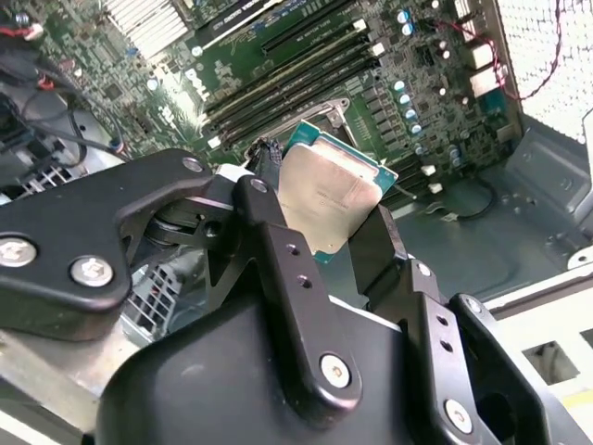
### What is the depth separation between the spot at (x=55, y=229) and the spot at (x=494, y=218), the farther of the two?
22.7 centimetres

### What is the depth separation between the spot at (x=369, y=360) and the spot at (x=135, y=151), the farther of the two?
24.9 centimetres

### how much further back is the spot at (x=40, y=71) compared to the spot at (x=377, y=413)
21.8 centimetres

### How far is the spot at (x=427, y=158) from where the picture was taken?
31.9 centimetres

